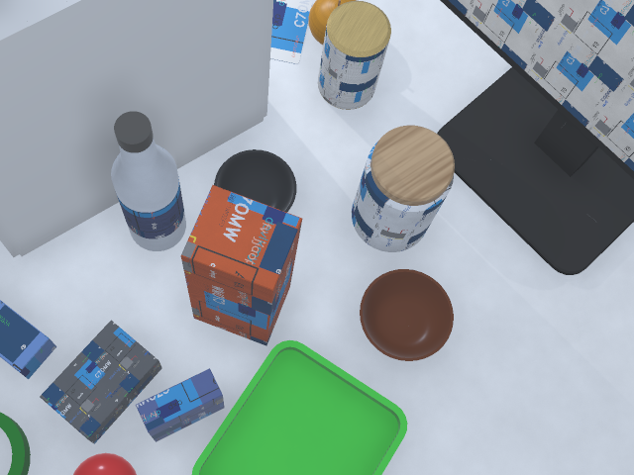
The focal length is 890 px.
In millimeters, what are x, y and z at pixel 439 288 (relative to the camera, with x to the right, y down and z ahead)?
(125, 52, 917)

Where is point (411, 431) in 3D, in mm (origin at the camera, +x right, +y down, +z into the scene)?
(95, 195, 895)

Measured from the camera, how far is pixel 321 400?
895 mm

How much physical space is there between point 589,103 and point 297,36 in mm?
348

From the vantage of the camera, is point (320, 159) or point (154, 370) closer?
point (154, 370)

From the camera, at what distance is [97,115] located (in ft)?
2.525

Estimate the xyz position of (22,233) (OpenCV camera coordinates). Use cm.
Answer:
(-29.0, -0.4, 87.6)

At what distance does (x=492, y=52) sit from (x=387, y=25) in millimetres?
195

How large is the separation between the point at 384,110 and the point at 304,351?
29.7 centimetres

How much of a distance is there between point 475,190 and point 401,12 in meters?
0.239

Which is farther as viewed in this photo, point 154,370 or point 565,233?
point 565,233

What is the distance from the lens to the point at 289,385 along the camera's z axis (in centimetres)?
89.7

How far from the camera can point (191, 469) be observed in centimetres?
86.6

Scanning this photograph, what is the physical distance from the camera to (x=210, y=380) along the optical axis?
0.816 meters

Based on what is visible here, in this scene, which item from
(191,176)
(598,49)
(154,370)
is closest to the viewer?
(598,49)

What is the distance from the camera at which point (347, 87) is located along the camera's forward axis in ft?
3.137

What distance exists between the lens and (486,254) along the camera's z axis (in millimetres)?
964

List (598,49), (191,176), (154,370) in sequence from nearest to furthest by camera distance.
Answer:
(598,49)
(154,370)
(191,176)

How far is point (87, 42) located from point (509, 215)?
0.500 m

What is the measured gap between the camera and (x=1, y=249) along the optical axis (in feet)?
3.028

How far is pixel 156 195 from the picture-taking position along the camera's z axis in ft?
2.631

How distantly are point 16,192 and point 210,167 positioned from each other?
23.3 centimetres
